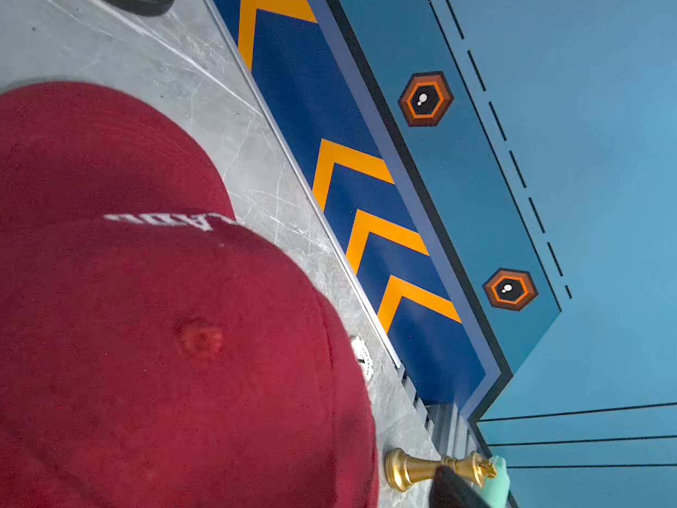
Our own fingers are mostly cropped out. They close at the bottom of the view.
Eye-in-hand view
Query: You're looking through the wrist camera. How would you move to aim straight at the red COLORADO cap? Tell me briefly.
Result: 0.031 m left and 0.022 m up, roughly.
